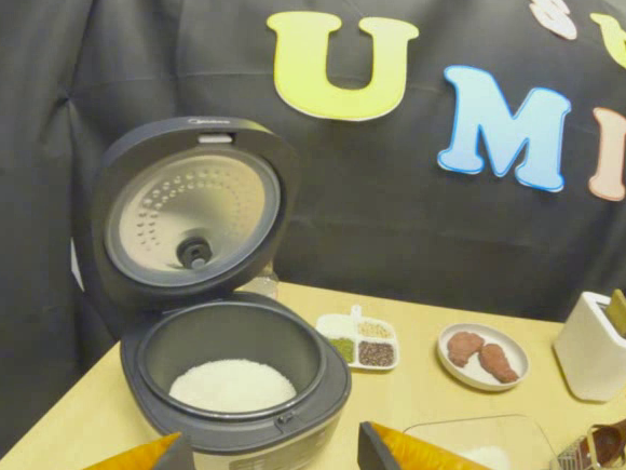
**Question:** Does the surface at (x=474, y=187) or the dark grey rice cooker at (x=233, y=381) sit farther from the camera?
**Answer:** surface at (x=474, y=187)

